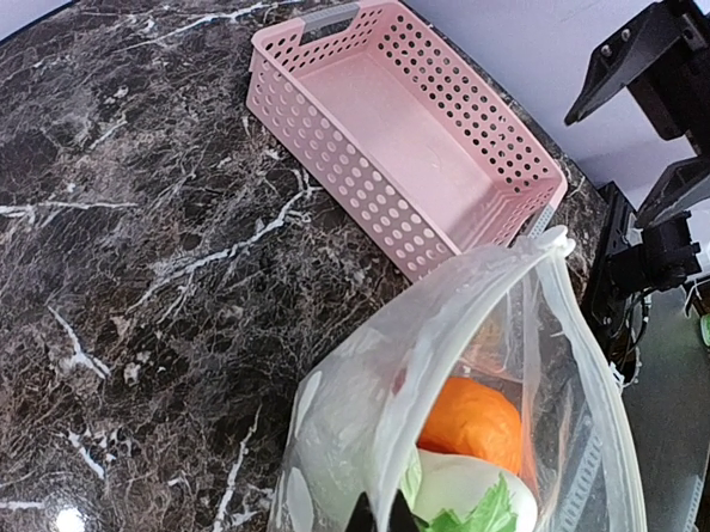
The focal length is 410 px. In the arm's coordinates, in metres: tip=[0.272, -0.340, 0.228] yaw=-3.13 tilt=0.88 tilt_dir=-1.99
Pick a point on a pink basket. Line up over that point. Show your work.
Pink basket: at (423, 154)
Spot straight below the gripper: (250, 457)
Error right in the picture ~ 0.157 m
Error up in the picture ~ 0.305 m
Picture right, in the arm's axes = (cos(yaw), sin(yaw)) = (cos(-3.13), sin(-3.13)) = (-1.000, -0.012)
Picture up, in the arm's axes = (-sin(yaw), cos(yaw)) = (0.012, -1.000)
Move = error right * picture right + error up * picture up = 0.157 * (-1.000, -0.012) + 0.305 * (0.012, -1.000) = (-0.153, -0.307) m
Goal = tip + move = (0.272, -0.340) + (-0.153, -0.307) = (0.119, -0.647) m
Length of the move = sqrt((-0.153)**2 + (-0.307)**2) = 0.343 m
Lined up before the move (within 0.02 m)? 0.343 >= 0.02, so no
